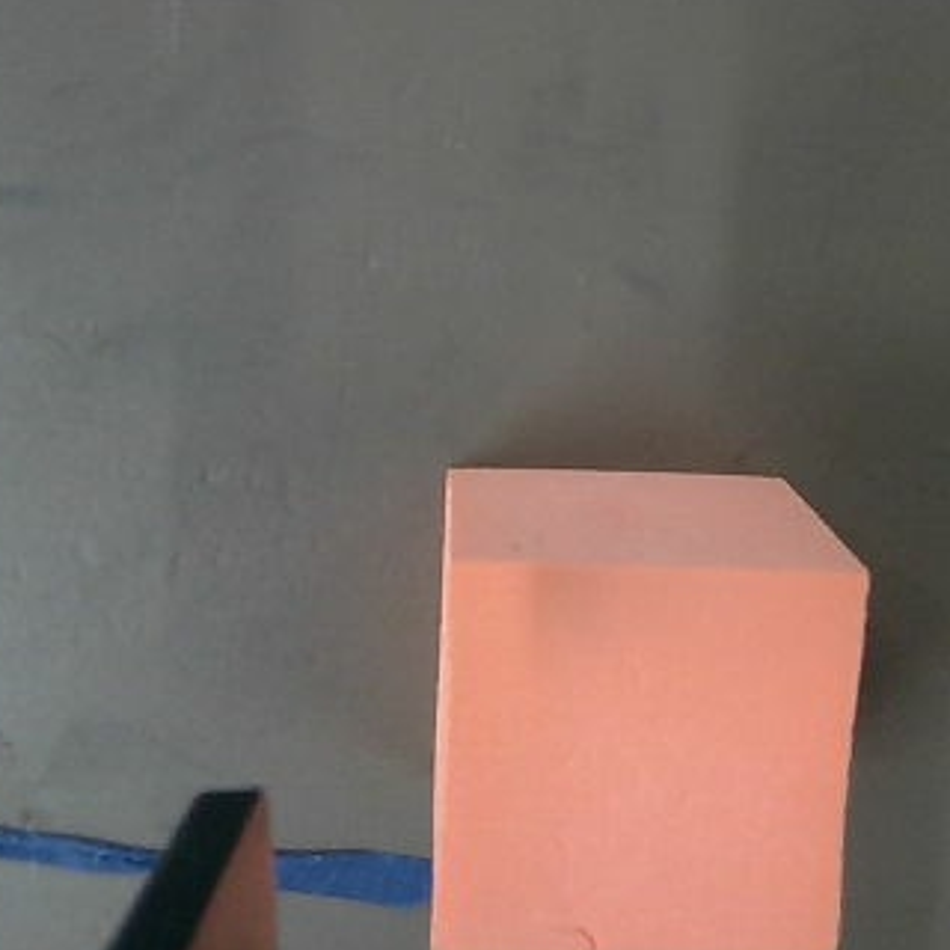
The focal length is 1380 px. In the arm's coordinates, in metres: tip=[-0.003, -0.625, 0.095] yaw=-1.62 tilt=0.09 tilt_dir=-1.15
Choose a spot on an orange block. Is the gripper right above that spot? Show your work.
Orange block: pixel (648, 627)
Going straight down, the gripper lands at: (645, 710)
Gap right in the picture ≈ 0.001 m
Gap up in the picture ≈ 0.012 m
Picture right, in the arm's axes = (cos(yaw), sin(yaw)) = (cos(-1.62), sin(-1.62)) = (-0.049, -0.999)
Picture up, in the arm's axes = (-sin(yaw), cos(yaw)) = (0.999, -0.049)
Move = gap right × picture right + gap up × picture up = 0.001 × (-0.049, -0.999) + 0.012 × (0.999, -0.049) = (0.012, -0.002) m
Goal = tip + move = (-0.003, -0.625) + (0.012, -0.002) = (0.009, -0.627) m
Length of the move = √(0.012² + (-0.002)²) = 0.012 m
Lined up (within 0.02 m)? 0.012 < 0.02, so yes
